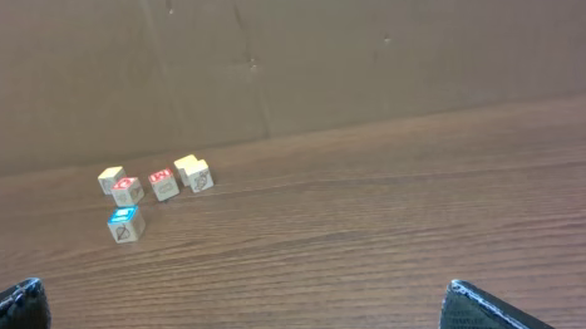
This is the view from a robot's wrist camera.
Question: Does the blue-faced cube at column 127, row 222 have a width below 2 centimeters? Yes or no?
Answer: No

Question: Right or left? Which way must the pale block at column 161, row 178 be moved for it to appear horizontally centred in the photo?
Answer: Right

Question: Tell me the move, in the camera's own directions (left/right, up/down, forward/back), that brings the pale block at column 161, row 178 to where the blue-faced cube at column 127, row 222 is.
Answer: Left 2.5 centimeters; down 4.6 centimeters; back 7.4 centimeters

